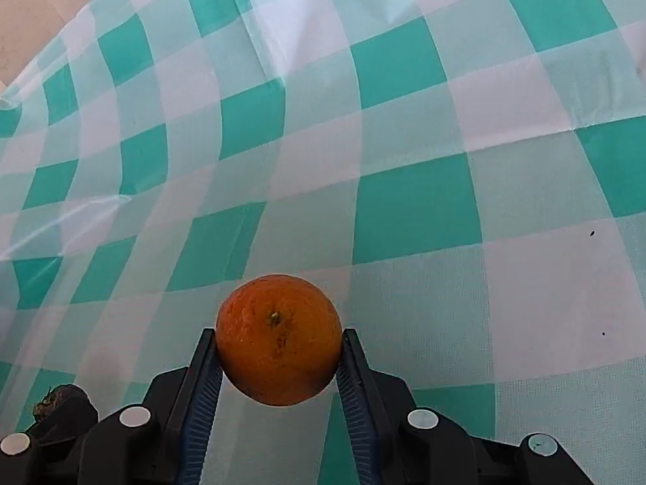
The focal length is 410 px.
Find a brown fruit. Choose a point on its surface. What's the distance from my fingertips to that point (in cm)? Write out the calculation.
Where the fingertips would meet: pixel (282, 354), depth ~ 12.9 cm
Brown fruit: pixel (278, 333), depth ~ 10.5 cm
Forward = object depth - fingertip depth = 10.5 - 12.9 = -2.4 cm
Right of the fingertips ~ -0.1 cm
Down from the fingertips ~ -1.3 cm
Straight-line distance = sqrt(forward**2 + right**2 + down**2) = sqrt((-2.4)**2 + (-0.1)**2 + (-1.3)**2) = 2.7 cm
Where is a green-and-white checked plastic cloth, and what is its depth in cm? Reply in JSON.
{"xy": [482, 81], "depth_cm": 19.3}
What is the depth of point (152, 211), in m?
0.306
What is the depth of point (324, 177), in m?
0.222
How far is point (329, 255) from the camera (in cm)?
18.3
